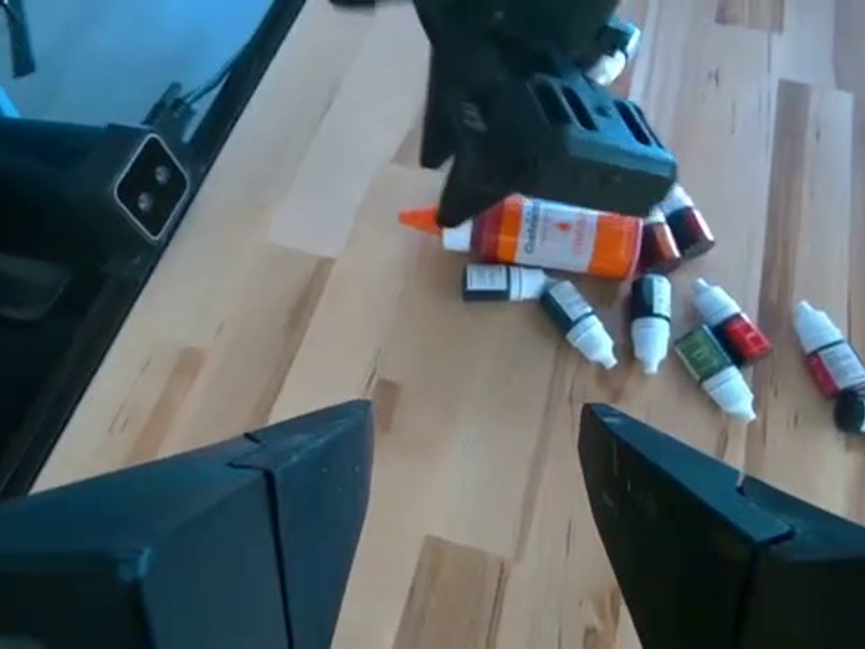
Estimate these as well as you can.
Seen through the back of a slide of this image, which side holds the white cap near 728,388, right or left?

left

In Hebrew reading order, which of the bottle near 528,233 or the white cap near 728,388 would be read last?

the bottle

If a waterline drawn on the image rose steadily from its bottom edge, which of the white cap near 728,388 or the bottle near 528,233 would it reach first?

the white cap

